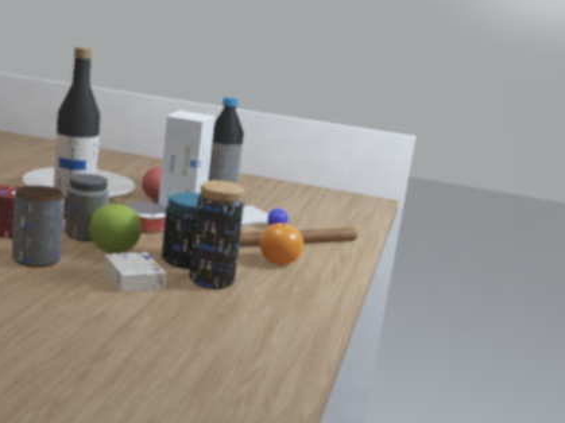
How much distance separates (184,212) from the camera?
127.9 centimetres

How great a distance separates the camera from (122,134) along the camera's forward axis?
6.600 ft

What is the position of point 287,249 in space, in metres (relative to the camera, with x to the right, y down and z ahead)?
(0.008, 0.061, 1.352)

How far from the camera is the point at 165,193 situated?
4.967 feet

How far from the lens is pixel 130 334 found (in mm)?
1053

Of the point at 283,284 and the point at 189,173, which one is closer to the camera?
the point at 283,284

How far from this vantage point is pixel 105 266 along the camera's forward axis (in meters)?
1.24

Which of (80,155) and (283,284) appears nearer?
(283,284)

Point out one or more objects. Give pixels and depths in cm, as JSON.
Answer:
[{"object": "box", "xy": [185, 154], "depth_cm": 148.7}, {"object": "jar", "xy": [84, 204], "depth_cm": 133.9}, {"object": "bottle", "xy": [77, 127], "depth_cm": 141.7}]

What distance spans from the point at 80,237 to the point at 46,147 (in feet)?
2.23

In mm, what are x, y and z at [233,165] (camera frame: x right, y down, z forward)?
(-96, -92, 1649)

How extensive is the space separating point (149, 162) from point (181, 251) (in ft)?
2.30

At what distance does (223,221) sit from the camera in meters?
1.21

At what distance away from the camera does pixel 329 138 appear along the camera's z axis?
1907 millimetres

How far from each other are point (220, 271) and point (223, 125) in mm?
472

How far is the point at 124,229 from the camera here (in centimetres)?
129.3

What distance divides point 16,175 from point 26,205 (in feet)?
1.75
